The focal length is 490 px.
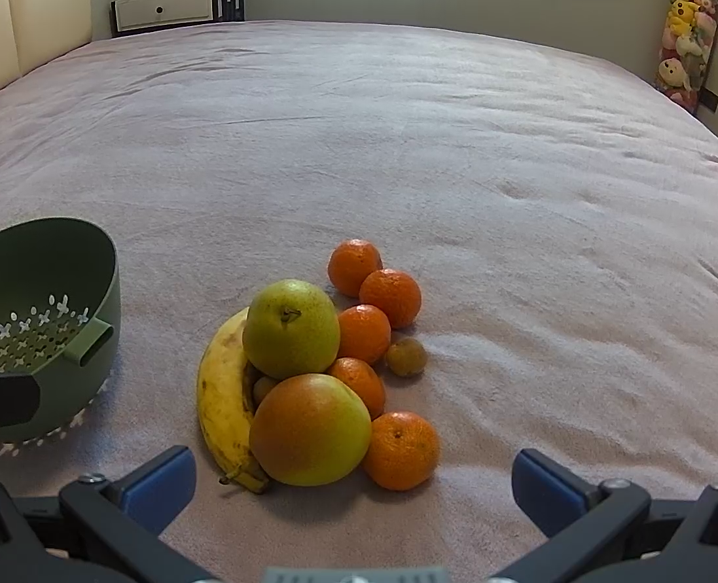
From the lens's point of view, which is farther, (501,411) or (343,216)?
(343,216)

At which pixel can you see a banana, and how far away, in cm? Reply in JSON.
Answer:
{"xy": [222, 392], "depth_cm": 29.5}

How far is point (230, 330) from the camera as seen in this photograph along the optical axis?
13.10 inches

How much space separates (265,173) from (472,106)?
0.420 m

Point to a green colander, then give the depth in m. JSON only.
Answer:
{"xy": [29, 314], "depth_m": 0.374}

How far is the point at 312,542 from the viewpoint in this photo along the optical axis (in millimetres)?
249

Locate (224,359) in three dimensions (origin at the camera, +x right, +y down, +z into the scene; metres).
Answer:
(-0.088, 0.043, 0.311)

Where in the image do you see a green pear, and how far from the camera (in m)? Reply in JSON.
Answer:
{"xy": [291, 327], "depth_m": 0.281}

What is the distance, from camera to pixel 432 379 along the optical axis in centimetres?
33.8

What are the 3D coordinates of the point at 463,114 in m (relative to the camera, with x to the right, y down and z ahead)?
(0.173, -0.299, 0.774)

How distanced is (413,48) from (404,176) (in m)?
0.755

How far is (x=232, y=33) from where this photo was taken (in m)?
1.329

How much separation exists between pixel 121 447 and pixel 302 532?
0.137 m

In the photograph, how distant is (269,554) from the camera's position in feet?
0.790

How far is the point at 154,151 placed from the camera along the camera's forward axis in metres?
0.642

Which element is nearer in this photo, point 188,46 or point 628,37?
point 188,46

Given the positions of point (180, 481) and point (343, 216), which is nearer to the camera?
point (180, 481)

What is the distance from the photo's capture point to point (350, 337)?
0.336m

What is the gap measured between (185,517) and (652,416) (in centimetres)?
33.0

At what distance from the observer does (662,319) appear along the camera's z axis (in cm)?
39.4
